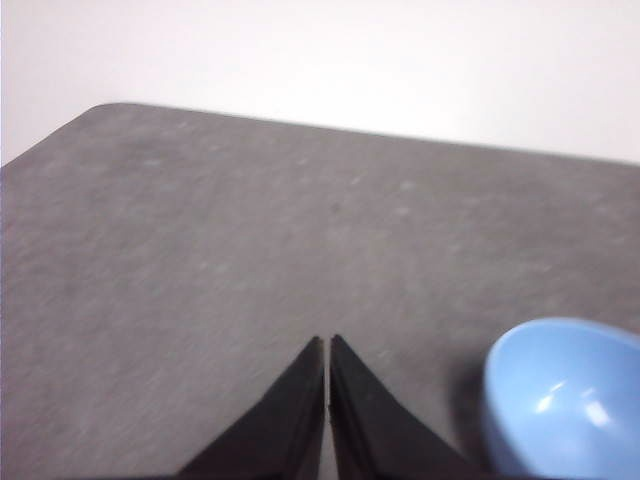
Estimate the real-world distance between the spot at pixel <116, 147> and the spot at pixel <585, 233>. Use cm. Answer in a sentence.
They're about 55.6 cm apart.
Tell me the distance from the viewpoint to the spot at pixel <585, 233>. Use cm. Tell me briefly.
About 52.1 cm from the camera.
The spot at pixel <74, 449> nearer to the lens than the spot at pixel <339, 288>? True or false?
true
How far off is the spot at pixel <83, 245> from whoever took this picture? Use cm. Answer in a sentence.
I'd estimate 36.7 cm.
